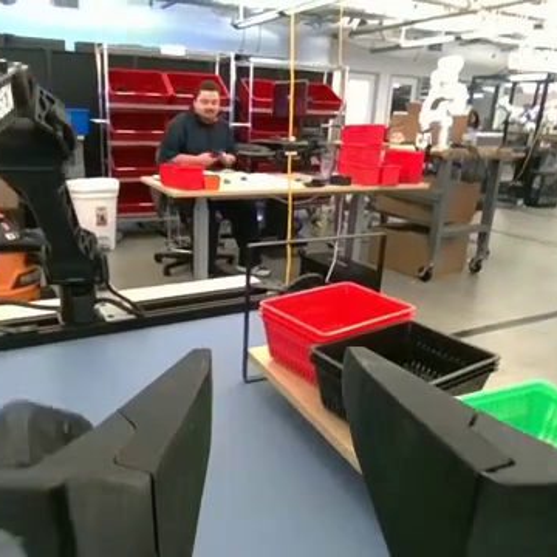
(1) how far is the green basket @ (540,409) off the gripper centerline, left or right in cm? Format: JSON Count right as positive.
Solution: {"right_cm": 25.9}
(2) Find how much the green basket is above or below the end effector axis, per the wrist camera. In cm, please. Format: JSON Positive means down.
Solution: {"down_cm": 19.9}
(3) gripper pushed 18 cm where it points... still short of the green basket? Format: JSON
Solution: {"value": true}
